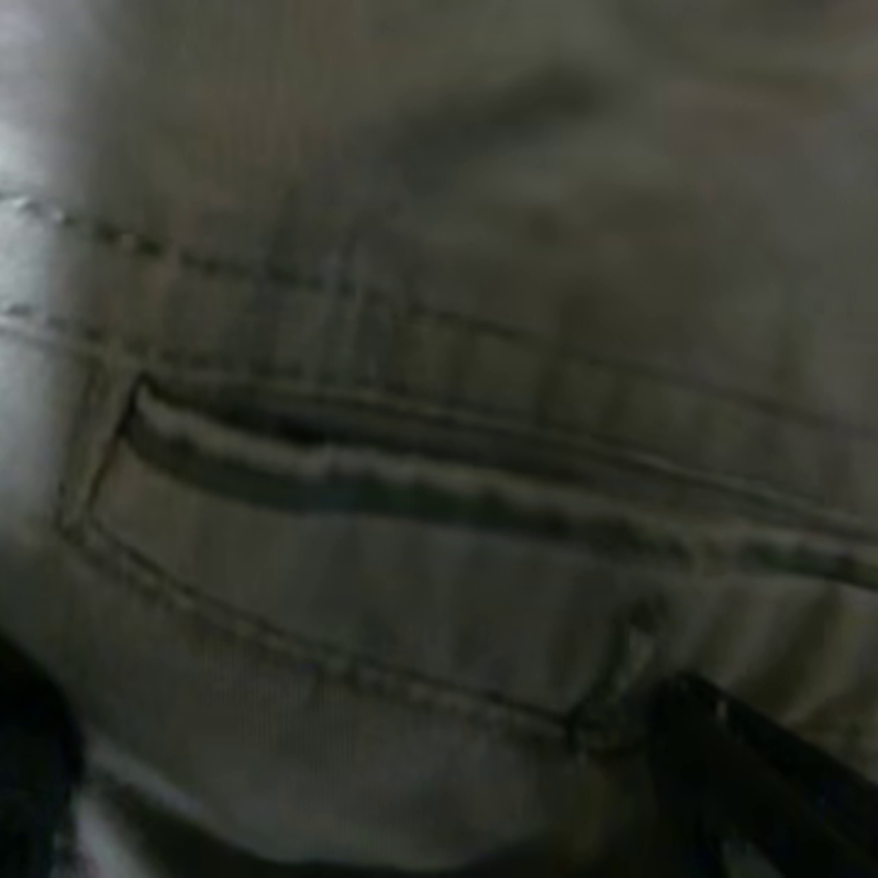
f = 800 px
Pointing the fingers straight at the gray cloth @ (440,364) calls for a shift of 1.0 cm right and 3.8 cm up.
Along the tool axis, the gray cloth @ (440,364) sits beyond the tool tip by 2.0 cm.
